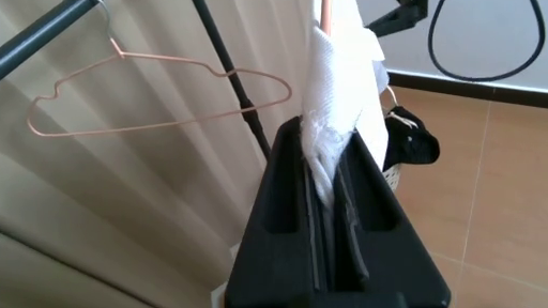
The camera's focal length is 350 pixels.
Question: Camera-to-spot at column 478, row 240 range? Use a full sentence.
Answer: The spot at column 478, row 240 appears at a camera distance of 130 cm.

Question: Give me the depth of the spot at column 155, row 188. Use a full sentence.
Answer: In this image, the depth of the spot at column 155, row 188 is roughly 95 cm.

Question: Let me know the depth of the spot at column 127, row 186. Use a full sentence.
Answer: Seen from the camera, the spot at column 127, row 186 lies at a depth of 86 cm.

